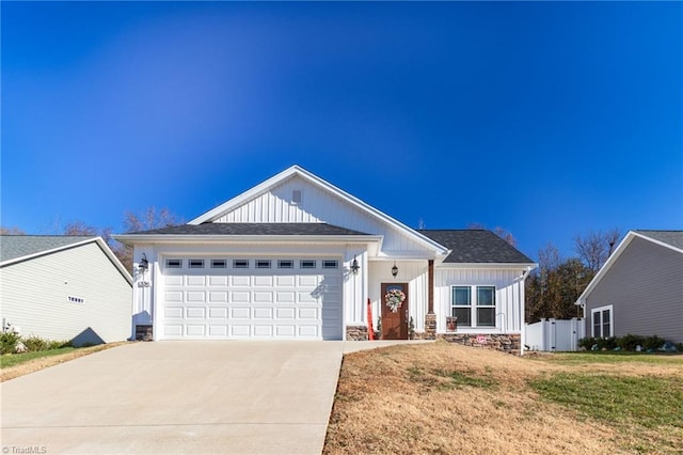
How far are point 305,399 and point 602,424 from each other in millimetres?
4058

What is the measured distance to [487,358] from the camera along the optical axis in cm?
1287

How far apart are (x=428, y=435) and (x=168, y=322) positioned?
35.7ft

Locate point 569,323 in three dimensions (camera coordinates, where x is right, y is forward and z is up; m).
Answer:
(10.98, 28.55, -4.60)

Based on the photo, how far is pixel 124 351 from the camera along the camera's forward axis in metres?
13.5

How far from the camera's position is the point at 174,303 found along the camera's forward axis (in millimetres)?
16188

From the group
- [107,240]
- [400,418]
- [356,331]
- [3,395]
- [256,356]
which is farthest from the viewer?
[107,240]

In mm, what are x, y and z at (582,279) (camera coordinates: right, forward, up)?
(14822, 36500, -3188)

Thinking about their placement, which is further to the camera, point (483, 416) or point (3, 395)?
point (3, 395)

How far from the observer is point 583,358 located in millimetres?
15914

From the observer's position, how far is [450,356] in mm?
12492

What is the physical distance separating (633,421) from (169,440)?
5972 millimetres

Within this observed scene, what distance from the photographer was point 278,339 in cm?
1608

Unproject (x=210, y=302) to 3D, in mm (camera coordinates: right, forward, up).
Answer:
(-3567, 16172, -2053)

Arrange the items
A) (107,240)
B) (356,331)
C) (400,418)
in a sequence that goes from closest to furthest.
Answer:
(400,418) → (356,331) → (107,240)

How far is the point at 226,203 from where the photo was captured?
18219 millimetres

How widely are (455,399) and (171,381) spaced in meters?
4.92

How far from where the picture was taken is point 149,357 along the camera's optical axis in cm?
1275

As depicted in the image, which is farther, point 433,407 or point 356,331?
point 356,331

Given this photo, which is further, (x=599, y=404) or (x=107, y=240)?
(x=107, y=240)

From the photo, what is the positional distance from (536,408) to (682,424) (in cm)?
182

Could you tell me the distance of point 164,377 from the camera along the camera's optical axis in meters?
10.7

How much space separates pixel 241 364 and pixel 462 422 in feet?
18.1
